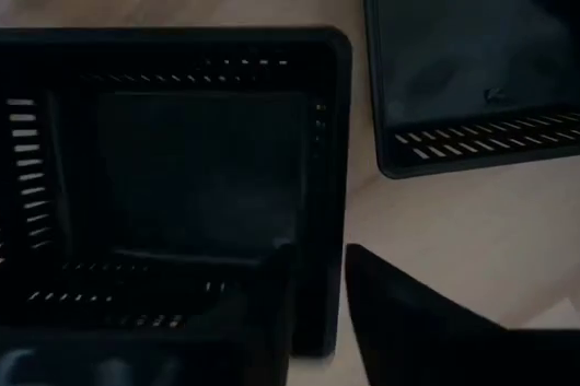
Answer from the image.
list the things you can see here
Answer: two black baskets, gripper fingers, light surface
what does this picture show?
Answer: it's a dim view from above of black slotted plastic baskets on a light surface, with dark gripper fingers at the bottom.
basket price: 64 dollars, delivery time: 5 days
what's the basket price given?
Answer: 64 dollars
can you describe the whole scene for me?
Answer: two black plastic baskets with slotted sides sit on a light, pale brown surface, seen from above. the one on the left looks empty and the other is partly cut off at the top right. dark gripper parts show at the bottom, and the picture is dim and a bit blurry.
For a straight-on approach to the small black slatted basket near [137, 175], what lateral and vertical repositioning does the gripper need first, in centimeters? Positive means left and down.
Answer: (+8.9, -0.6)
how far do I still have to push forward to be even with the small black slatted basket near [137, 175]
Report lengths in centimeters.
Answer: 7.6
